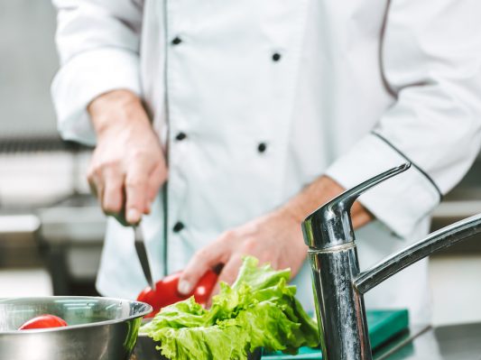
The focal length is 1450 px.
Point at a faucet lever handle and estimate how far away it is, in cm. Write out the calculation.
Position in the image: (338, 214)
Edge pixels: (307, 244), (409, 162)
Size in the image = sqrt((409 - 307)^2 + (244 - 162)^2) = 131 px
Real size ≈ 12.8 cm
Distance from the camera = focal length * real size / size in the image = 1450 * 12.8 / 131 = 141.7 cm
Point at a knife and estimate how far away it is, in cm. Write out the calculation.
Position in the image: (142, 254)
Edge pixels: (134, 225), (153, 288)
Size in the image = sqrt((153 - 134)^2 + (288 - 225)^2) = 66 px
Real size ≈ 8.5 cm
Distance from the camera = focal length * real size / size in the image = 1450 * 8.5 / 66 = 186.7 cm
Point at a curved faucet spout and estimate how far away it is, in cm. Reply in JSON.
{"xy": [455, 235], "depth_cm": 137.5}
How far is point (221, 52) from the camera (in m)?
2.023
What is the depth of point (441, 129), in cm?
198.4
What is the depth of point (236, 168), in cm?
202.0
